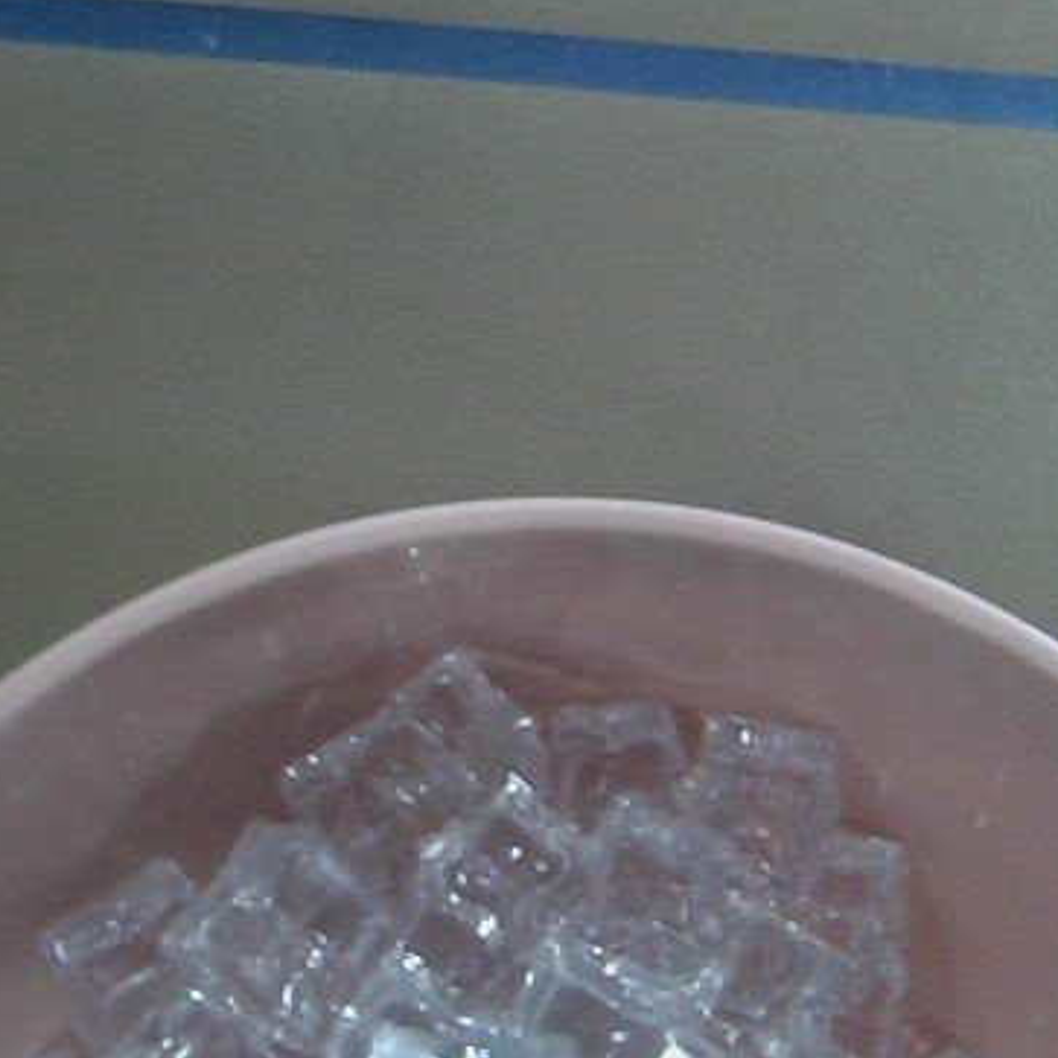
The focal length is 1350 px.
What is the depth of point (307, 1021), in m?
0.191
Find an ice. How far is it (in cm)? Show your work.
Location: (613, 750)
Edge pixels: (550, 768), (684, 760)
Size in the image = √((684 - 550)² + (768 - 760)²) = 134 px
Real size ≈ 2.0 cm
Depth = focal length × real size / size in the image = 1350 × 2.0 / 134 = 20.1 cm
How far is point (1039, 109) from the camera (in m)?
0.257
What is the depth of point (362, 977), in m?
0.192
